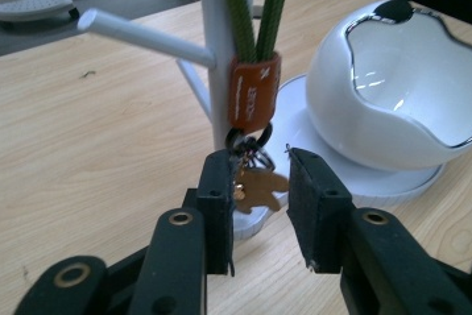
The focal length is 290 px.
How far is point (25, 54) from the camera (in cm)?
35.6
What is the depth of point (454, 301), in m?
0.048
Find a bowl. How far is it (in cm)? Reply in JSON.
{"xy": [400, 79], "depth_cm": 26.0}
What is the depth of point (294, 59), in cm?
36.1
